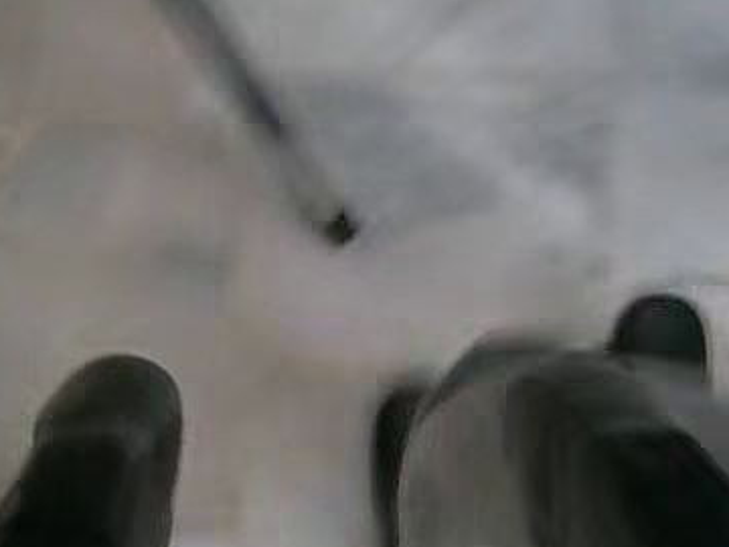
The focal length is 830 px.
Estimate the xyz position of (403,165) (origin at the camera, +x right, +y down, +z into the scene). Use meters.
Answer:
(0.026, -0.073, 0.573)

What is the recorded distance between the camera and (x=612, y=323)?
583mm

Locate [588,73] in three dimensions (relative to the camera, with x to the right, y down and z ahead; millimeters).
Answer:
(147, -131, 575)

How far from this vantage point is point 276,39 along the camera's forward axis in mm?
565

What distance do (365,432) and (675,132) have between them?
0.29 metres

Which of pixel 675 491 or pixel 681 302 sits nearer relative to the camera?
pixel 675 491

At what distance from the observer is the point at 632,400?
8.6cm

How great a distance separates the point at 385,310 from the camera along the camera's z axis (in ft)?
1.89

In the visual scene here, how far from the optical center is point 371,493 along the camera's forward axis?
57.5 centimetres

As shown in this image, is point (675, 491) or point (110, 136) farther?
point (110, 136)

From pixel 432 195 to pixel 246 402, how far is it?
0.633 feet

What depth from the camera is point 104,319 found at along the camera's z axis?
0.57 metres

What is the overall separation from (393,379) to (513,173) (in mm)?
162

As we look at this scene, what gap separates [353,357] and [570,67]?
241 millimetres

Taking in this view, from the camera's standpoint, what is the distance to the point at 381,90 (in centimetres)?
57.0

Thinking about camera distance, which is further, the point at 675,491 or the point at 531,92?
the point at 531,92

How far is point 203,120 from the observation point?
0.56m

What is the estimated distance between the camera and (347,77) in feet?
1.87

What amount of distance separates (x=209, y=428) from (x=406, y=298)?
0.17m

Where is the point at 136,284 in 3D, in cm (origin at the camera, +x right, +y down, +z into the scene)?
(-16.0, 0.8, 57.0)

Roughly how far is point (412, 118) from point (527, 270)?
0.13 meters
